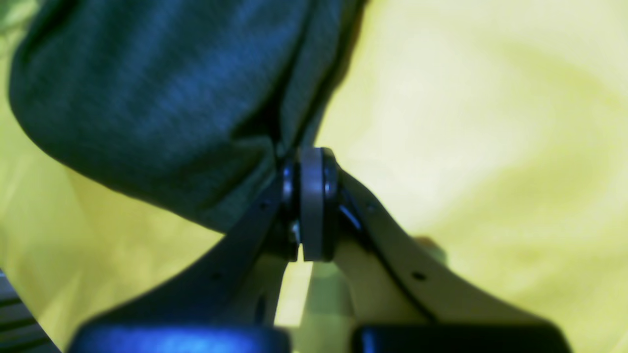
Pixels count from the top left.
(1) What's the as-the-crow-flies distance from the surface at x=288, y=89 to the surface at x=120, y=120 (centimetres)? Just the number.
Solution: 10.6
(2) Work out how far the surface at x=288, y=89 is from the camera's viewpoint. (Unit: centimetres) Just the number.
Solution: 15.8
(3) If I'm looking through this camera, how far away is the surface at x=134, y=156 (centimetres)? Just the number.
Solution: 16.2
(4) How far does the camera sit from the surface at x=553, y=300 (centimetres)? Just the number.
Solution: 13.2
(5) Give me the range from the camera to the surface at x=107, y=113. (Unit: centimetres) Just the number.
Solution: 16.6
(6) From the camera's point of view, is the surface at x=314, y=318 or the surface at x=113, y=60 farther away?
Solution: surface at x=113, y=60
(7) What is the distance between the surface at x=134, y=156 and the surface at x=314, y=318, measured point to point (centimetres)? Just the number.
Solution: 14.3
